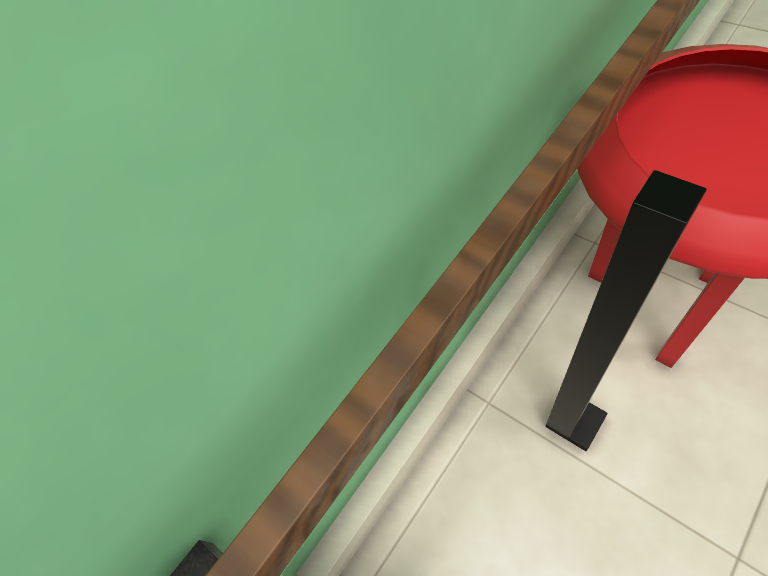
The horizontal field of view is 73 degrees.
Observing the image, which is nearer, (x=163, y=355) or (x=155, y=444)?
(x=163, y=355)

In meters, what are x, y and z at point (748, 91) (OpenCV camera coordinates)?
(0.606, -0.326, 0.861)

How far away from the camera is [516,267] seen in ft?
3.867

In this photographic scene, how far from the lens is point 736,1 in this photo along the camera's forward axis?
1702 millimetres

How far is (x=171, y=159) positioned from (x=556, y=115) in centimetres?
75.6

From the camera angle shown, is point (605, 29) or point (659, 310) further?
point (659, 310)

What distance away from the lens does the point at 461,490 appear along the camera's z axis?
1.031 meters

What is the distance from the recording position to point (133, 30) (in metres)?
0.269

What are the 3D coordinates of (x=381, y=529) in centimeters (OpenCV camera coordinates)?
(-0.5, 47.3, 101.5)

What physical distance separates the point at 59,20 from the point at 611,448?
1091 mm

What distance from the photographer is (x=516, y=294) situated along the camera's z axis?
3.753 feet

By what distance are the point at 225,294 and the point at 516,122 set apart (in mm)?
534

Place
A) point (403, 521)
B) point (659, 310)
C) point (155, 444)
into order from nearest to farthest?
point (155, 444) < point (403, 521) < point (659, 310)

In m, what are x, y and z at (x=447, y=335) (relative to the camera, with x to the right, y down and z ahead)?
(0.057, 0.043, 0.467)

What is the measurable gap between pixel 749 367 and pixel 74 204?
4.067 ft

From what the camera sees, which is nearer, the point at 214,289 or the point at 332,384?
the point at 214,289

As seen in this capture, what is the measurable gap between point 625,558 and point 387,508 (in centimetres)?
44.2

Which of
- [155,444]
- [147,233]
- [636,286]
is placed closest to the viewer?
[147,233]

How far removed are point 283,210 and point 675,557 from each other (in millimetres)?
948

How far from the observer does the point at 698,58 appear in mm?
896

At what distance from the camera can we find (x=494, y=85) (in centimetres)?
64.7

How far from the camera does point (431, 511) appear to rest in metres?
1.019

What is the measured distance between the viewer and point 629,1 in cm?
93.8
